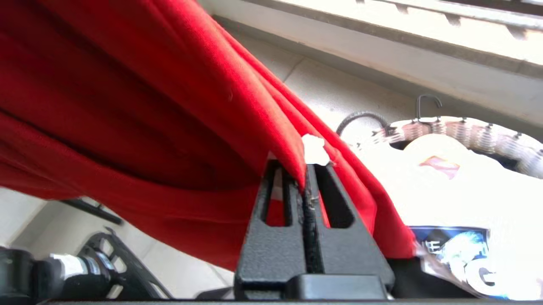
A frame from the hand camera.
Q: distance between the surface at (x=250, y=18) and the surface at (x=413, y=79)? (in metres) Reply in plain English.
Straight-line distance, the surface at (x=250, y=18) to the surface at (x=413, y=79): 0.729 m.
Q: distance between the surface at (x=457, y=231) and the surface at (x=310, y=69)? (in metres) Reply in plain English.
Straight-line distance, the surface at (x=457, y=231) to the surface at (x=310, y=69): 0.860 m.
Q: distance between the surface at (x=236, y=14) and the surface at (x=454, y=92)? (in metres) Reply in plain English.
Straight-line distance, the surface at (x=236, y=14) to the surface at (x=454, y=92): 0.952 m.
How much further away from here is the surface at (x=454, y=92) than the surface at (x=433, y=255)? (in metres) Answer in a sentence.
Relative to the camera, the surface at (x=454, y=92) is deeper than the surface at (x=433, y=255) by 0.355 m.
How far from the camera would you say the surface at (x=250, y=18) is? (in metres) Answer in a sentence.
The camera sees the surface at (x=250, y=18) at a depth of 1.192 m.
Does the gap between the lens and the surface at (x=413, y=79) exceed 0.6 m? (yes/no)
yes
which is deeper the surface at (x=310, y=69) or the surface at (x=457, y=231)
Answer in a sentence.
Seen from the camera, of the surface at (x=310, y=69) and the surface at (x=457, y=231) the further one is the surface at (x=310, y=69).
